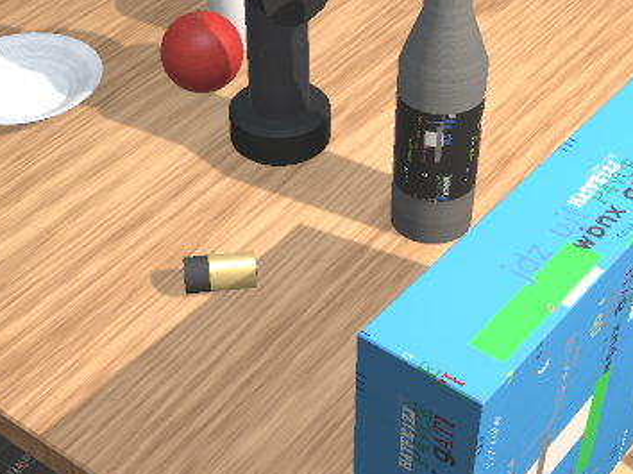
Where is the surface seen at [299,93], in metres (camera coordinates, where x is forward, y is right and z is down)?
(0.912, -0.013, -0.111)

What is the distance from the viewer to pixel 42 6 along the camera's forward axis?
1.12m

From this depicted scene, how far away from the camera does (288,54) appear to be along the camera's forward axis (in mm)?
882

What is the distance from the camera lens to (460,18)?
0.76 meters

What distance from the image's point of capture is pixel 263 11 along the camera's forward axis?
2.746 ft

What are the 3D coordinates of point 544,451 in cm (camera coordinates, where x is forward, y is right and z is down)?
(56.6, 10.8, 10.2)

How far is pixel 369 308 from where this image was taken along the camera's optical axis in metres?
0.81

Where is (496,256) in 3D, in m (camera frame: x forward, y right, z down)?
(0.524, 0.079, 0.009)

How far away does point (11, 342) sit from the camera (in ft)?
2.59

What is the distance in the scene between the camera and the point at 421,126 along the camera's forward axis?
798mm

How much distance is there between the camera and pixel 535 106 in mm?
992

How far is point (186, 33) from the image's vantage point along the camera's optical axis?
969 mm
